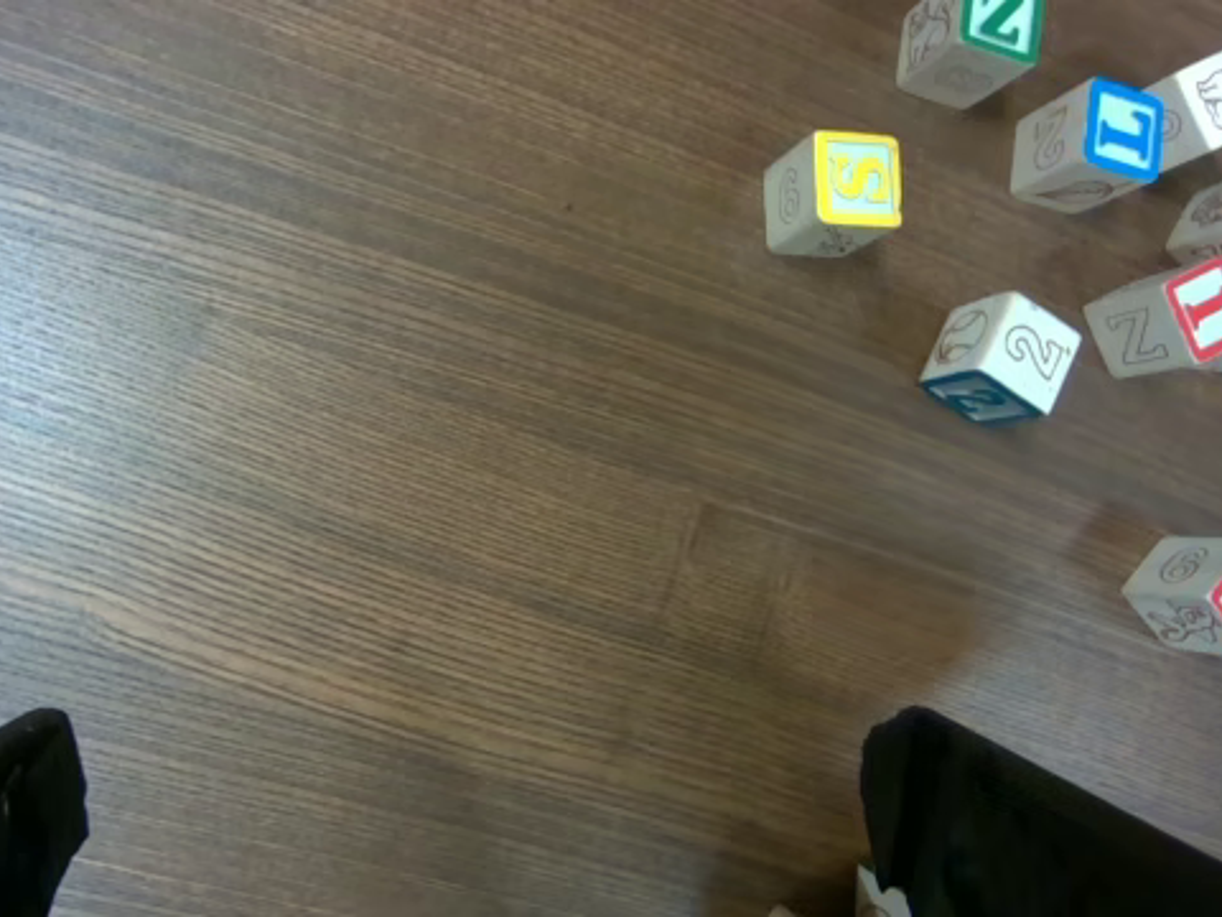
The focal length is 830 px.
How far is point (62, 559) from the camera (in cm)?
23.1
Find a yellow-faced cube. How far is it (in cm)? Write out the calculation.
Location: (833, 179)
Edge pixels: (765, 193), (899, 193)
Span in pixels = 899 - 765 = 134 px
Physical span ≈ 4.1 cm
Distance from the camera = focal length * physical span / span in pixels = 830 * 4.1 / 134 = 25.4 cm
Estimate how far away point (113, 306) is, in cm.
24.0
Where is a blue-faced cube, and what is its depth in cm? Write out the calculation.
Location: (1004, 352)
Edge pixels: (972, 418), (1030, 301)
Span in pixels = sqrt((1030 - 972)^2 + (418 - 301)^2) = 131 px
Physical span ≈ 4.1 cm
Distance from the camera = focal length * physical span / span in pixels = 830 * 4.1 / 131 = 26.0 cm
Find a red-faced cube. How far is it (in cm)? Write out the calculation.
Location: (1213, 594)
Edge pixels: (1203, 650), (1220, 539)
Span in pixels = sqrt((1220 - 1203)^2 + (650 - 539)^2) = 112 px
Physical span ≈ 3.8 cm
Distance from the camera = focal length * physical span / span in pixels = 830 * 3.8 / 112 = 28.2 cm
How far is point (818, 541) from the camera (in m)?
0.28
